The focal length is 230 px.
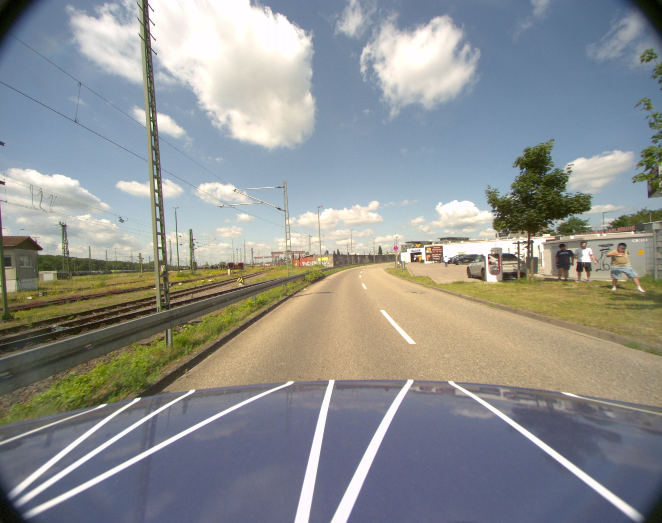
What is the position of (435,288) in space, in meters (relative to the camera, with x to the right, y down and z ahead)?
(5.40, 1.29, 12.11)

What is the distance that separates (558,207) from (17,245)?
44608 millimetres

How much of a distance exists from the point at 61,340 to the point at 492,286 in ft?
52.3

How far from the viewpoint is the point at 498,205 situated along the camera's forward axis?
9.46 meters

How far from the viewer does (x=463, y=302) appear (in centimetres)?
881

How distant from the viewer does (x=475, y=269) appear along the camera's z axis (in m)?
14.6

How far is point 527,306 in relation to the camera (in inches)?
278

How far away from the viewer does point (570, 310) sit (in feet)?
20.4

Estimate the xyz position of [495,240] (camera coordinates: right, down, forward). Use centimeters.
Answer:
(3569, -520, 5073)

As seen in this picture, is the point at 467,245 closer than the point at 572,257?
No

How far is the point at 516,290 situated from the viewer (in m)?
9.15

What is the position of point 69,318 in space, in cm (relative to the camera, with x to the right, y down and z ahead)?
(-1175, 241, 1039)

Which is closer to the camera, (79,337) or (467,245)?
(79,337)

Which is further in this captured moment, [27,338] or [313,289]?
[313,289]

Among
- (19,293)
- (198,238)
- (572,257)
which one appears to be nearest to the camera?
(572,257)

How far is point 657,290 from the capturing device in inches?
301

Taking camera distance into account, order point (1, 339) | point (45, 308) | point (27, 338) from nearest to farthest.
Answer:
1. point (27, 338)
2. point (1, 339)
3. point (45, 308)

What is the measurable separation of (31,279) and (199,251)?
20.6 m

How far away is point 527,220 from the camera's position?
8970 millimetres

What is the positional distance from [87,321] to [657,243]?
2145 centimetres

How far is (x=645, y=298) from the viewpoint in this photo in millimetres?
6837

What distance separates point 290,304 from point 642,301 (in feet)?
35.8

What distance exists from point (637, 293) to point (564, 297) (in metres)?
1.85
